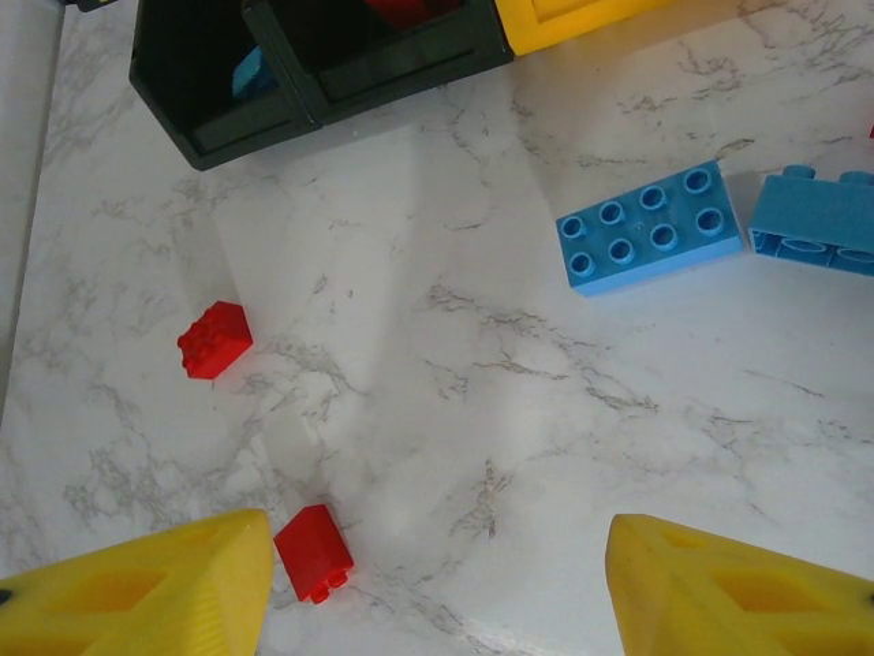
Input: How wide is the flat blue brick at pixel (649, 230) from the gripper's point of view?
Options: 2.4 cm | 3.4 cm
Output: 3.4 cm
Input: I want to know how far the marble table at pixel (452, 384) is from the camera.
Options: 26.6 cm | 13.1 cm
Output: 26.6 cm
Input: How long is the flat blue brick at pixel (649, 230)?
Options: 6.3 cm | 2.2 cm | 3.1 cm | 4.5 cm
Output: 6.3 cm
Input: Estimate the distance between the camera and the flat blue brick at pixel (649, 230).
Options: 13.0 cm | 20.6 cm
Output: 20.6 cm
